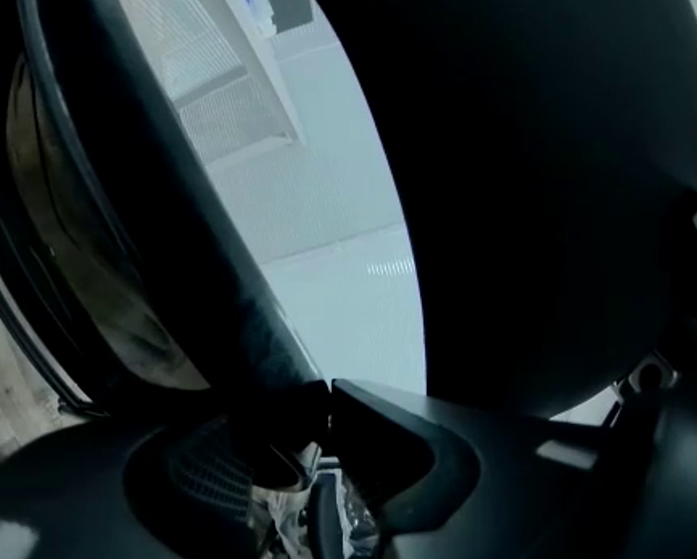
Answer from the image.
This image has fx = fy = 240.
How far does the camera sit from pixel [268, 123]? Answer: Around 41.8 in.
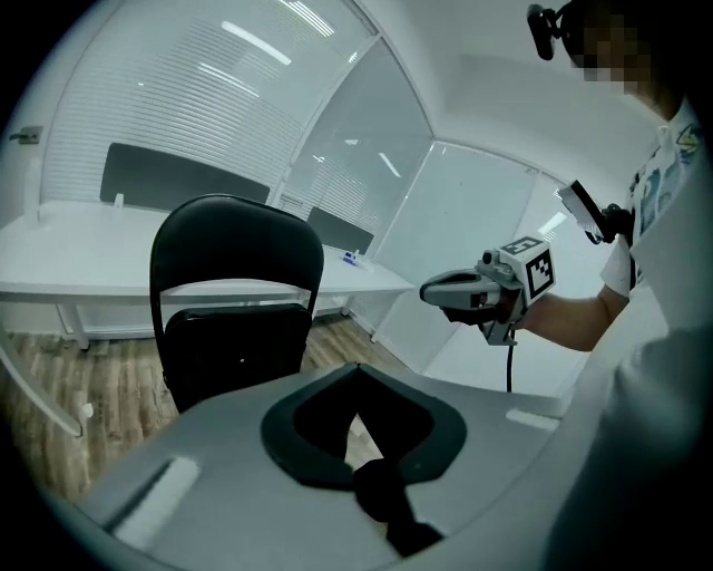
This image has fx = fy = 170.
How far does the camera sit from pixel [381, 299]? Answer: Around 70.2 in.
